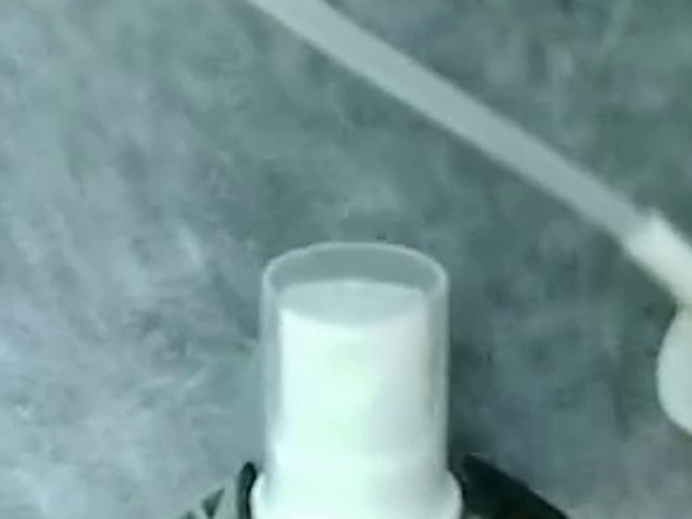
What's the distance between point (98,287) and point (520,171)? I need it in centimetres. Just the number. 4.5
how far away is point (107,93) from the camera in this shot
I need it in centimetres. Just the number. 10.5
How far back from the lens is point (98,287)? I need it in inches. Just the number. 4.4
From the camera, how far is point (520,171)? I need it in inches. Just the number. 4.3
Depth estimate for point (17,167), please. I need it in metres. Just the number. 0.108
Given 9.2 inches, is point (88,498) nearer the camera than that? Yes
